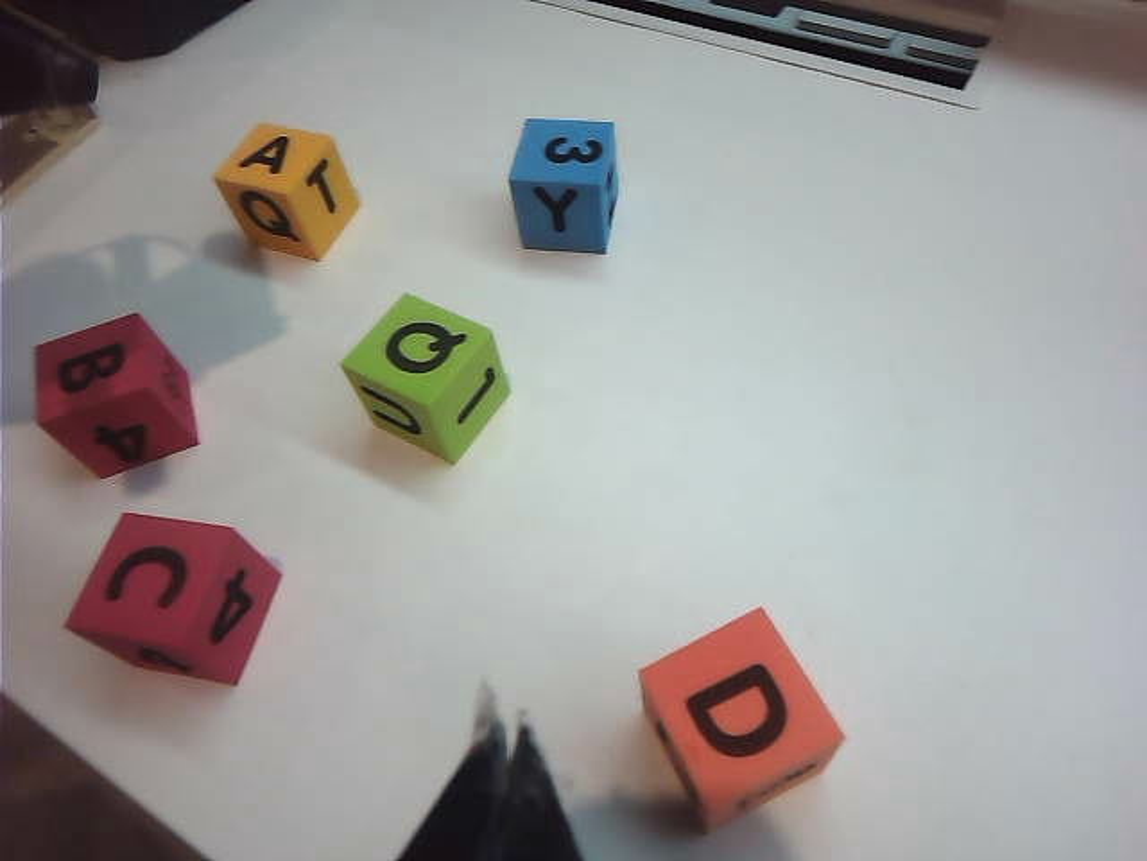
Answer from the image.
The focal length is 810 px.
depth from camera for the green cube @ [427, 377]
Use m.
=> The depth is 0.364 meters.
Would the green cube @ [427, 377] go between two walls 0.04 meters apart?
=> no
